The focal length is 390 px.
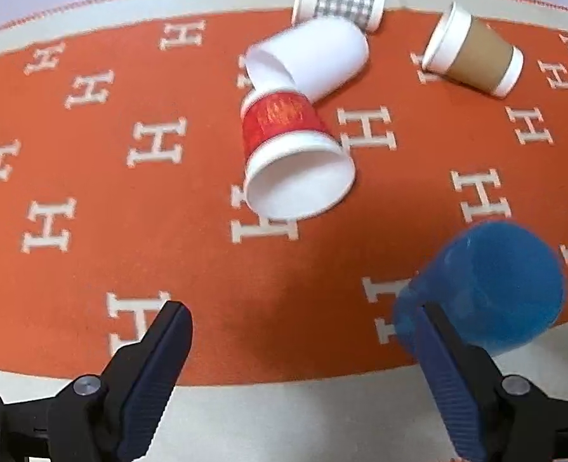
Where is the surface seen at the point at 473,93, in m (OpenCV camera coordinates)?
(0.193, -0.138, 0.346)

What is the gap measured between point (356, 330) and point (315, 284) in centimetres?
4.2

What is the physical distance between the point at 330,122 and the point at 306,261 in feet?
0.42

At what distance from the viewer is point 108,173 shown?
302mm

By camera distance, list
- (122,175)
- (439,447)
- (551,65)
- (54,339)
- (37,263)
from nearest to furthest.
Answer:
(439,447) < (54,339) < (37,263) < (122,175) < (551,65)

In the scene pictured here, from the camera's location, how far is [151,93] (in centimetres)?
34.1

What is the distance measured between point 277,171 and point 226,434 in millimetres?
171

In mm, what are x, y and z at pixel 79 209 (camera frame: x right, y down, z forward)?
(-167, -15, 287)

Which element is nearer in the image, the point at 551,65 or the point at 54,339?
the point at 54,339

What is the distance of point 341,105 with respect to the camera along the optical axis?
333mm

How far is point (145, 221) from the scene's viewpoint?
28.3 cm

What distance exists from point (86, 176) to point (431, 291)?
0.28 meters

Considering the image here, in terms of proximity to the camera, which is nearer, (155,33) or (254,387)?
(254,387)

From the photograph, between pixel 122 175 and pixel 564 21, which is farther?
pixel 564 21

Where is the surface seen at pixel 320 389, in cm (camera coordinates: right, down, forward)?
(2.2, 10.1, 23.2)

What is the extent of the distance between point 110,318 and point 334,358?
0.508ft

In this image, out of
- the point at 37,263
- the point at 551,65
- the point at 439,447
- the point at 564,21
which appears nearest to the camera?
the point at 439,447

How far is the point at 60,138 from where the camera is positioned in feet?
1.05

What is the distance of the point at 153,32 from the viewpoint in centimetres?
38.8

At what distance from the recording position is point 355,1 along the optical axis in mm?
338

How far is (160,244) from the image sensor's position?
27.5 cm

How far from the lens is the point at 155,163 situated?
30.6 centimetres

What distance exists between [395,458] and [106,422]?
0.664 feet
